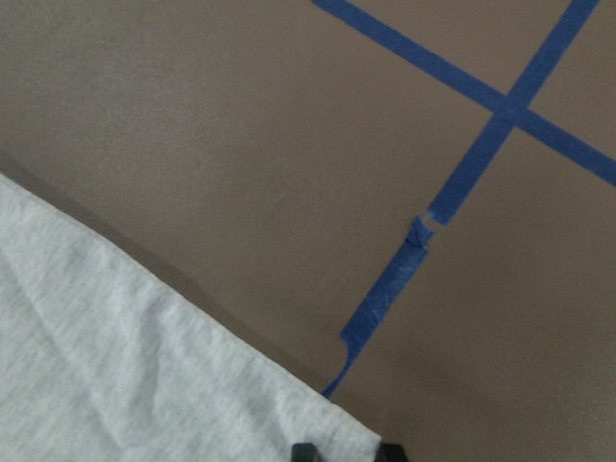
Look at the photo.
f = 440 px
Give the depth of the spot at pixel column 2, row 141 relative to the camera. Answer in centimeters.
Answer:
The depth is 19.6 cm.
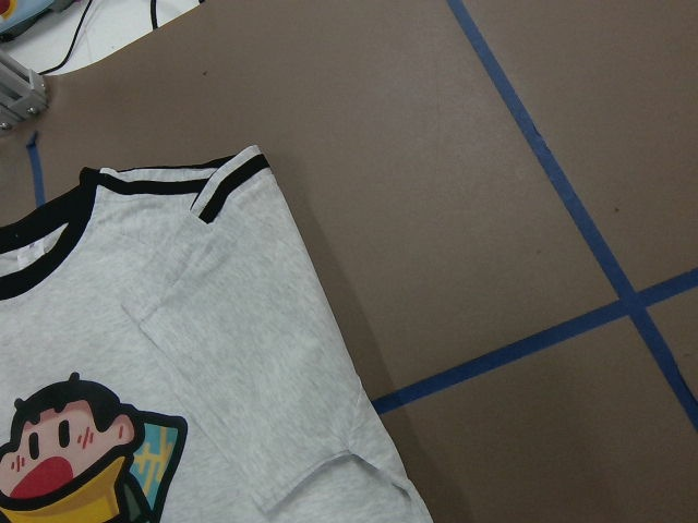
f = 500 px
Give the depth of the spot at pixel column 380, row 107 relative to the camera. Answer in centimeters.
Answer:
The depth is 39.3 cm.
